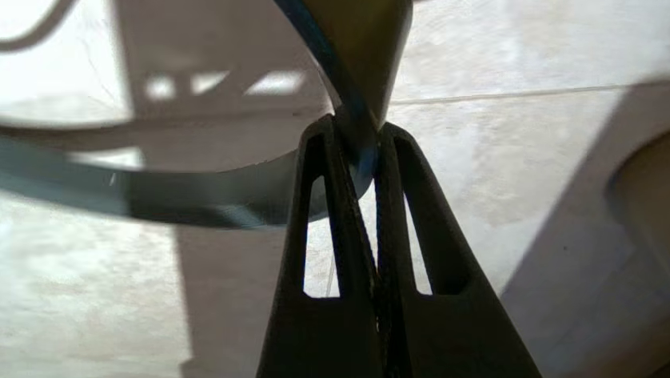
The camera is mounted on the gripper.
### How far off is pixel (44, 315) from whoever took this picture? Give it in millimetres. Digits only.
342

### Estimate the extra distance from the camera to pixel (256, 277) compared with pixel (276, 29). Give it in millimetres. Digits only.
136

### In terms of distance to the camera, which is greater: pixel (569, 297) or pixel (5, 93)?
pixel (569, 297)

### How far is pixel (44, 315) located from pixel (5, 93)? Give it in millimetres. Digits only.
182

### How far from the camera would you say pixel (180, 25) is? Give it in millimetres. Digits only.
217

